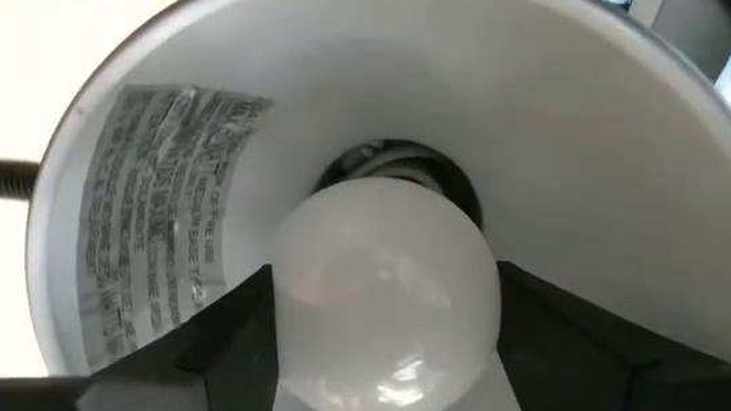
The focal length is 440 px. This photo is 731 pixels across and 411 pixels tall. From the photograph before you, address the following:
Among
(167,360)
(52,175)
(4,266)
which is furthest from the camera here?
(4,266)

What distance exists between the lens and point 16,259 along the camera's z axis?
1.068 ft

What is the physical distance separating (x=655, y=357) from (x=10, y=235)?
1.319 ft

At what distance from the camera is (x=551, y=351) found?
7.7cm

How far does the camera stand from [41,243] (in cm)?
8.8

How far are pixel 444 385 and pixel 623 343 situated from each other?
0.119 feet

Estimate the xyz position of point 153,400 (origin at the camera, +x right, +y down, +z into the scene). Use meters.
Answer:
(-0.023, 0.021, 0.045)

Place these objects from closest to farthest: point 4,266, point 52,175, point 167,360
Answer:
point 167,360 → point 52,175 → point 4,266

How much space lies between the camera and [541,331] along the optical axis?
80 millimetres

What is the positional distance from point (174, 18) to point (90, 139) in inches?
1.23

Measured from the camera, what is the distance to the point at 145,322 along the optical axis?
115 millimetres

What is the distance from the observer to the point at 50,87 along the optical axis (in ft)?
1.136

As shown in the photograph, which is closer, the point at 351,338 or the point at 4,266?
the point at 351,338

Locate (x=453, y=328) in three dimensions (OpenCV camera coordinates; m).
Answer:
(0.018, 0.025, 0.089)

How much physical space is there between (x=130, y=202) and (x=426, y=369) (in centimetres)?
7.9

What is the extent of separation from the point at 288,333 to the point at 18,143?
34.8cm

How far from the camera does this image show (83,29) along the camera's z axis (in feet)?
1.227

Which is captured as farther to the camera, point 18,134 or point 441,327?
point 18,134

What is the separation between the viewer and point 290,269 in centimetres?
9.2

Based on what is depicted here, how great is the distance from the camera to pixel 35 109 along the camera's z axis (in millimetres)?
334

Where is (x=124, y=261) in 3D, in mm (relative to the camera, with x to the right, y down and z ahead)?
(-61, 14, 108)
